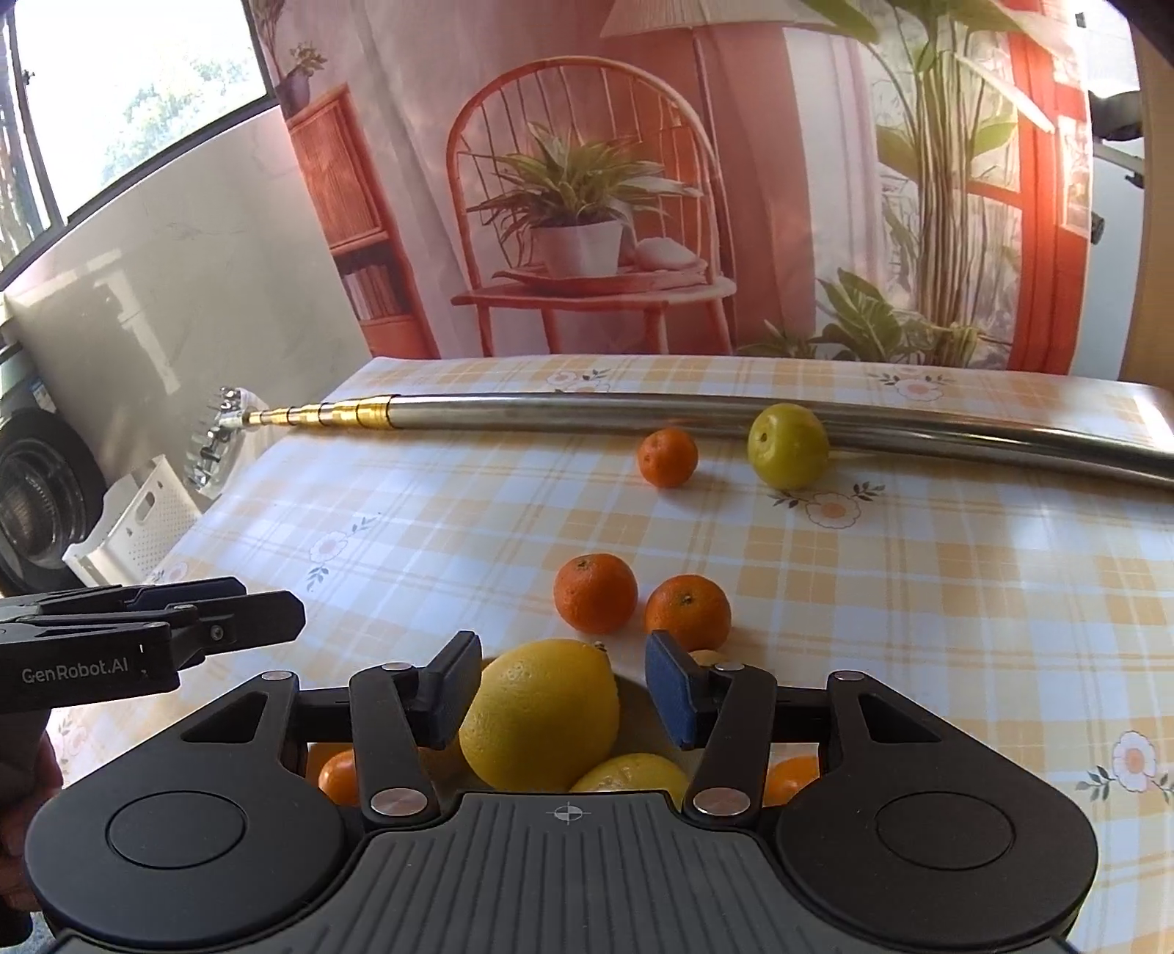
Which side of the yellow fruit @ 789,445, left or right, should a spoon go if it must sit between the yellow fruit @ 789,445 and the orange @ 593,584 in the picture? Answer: left
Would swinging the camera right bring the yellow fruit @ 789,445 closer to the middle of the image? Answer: yes
